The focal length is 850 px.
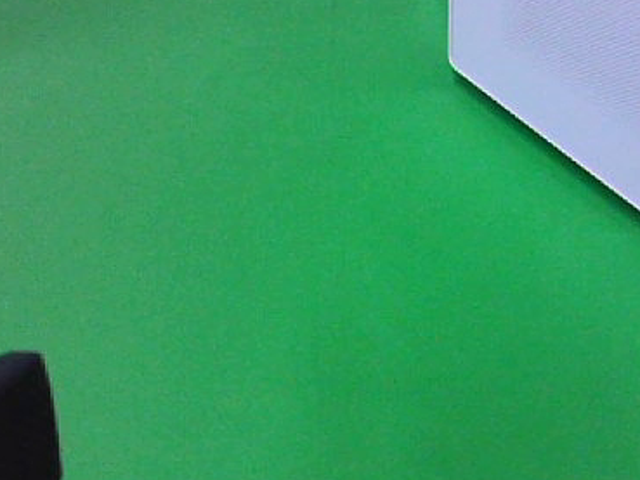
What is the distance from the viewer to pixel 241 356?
433mm

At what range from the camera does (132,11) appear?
0.625 m

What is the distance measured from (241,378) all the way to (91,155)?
19.1cm

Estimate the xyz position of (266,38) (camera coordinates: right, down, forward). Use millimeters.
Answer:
(-37, -139, 588)

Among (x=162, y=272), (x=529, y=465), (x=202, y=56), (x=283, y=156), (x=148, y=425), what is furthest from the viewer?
(x=202, y=56)

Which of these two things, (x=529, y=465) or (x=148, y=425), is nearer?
(x=529, y=465)

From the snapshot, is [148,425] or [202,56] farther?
[202,56]

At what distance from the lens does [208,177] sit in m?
0.513

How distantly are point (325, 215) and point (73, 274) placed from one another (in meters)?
0.138

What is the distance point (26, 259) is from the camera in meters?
0.490

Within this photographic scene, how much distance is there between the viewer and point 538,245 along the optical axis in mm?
452

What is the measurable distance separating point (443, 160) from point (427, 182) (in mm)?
20

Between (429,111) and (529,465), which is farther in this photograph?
(429,111)

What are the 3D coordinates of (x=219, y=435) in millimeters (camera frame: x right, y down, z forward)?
(-45, 90, 408)

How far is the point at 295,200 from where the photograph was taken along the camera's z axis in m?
0.493

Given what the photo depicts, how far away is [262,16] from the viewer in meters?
0.604

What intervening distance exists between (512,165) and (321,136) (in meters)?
0.118

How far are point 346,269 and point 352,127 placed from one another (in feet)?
0.355

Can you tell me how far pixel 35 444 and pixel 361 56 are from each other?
1.557 feet

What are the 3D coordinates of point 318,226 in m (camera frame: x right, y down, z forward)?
(-0.001, -0.008, 0.479)

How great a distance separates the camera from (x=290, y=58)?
572mm

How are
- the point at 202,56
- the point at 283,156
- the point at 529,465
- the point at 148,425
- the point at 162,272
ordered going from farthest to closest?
the point at 202,56 > the point at 283,156 > the point at 162,272 > the point at 148,425 > the point at 529,465

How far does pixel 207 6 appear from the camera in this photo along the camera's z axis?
2.034 ft
